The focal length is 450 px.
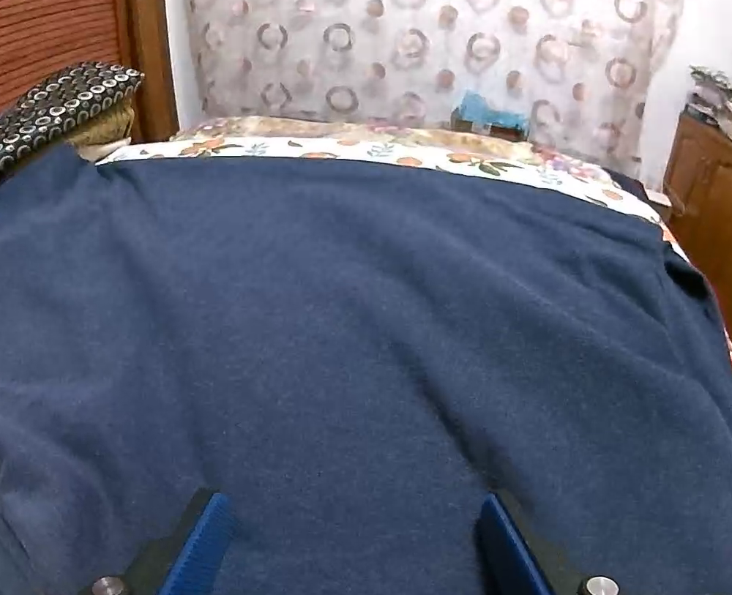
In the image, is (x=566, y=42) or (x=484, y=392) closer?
(x=484, y=392)

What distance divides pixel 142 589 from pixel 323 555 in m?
0.06

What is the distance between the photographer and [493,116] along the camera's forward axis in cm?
180.8

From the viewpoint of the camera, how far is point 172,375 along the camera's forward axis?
6.26 inches

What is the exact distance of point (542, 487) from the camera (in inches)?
4.84

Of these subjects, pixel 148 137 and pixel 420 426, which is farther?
pixel 148 137

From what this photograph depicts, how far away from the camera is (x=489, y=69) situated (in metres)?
1.80

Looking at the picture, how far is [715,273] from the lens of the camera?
51.99 inches

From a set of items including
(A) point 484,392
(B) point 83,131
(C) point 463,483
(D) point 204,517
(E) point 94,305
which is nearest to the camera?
(D) point 204,517

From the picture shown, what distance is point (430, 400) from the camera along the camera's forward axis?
152 mm

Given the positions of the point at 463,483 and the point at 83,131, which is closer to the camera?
the point at 463,483

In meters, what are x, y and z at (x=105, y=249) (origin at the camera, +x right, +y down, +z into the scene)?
(-0.145, -0.033, 0.226)

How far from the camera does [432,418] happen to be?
0.15 meters

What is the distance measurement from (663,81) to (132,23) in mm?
2091

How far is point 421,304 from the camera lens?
18.8 centimetres

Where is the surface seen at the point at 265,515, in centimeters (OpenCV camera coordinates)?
(-2.9, 6.1, 11.6)

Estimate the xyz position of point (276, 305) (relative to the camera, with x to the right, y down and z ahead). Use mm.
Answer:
(-37, 3, 187)

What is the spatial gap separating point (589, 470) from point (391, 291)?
0.11 metres

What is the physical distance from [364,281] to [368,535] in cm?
11.3

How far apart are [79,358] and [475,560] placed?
0.558ft

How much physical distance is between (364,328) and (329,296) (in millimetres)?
24

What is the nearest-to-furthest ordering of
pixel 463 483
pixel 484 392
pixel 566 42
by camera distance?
pixel 463 483 < pixel 484 392 < pixel 566 42

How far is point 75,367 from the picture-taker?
159 millimetres
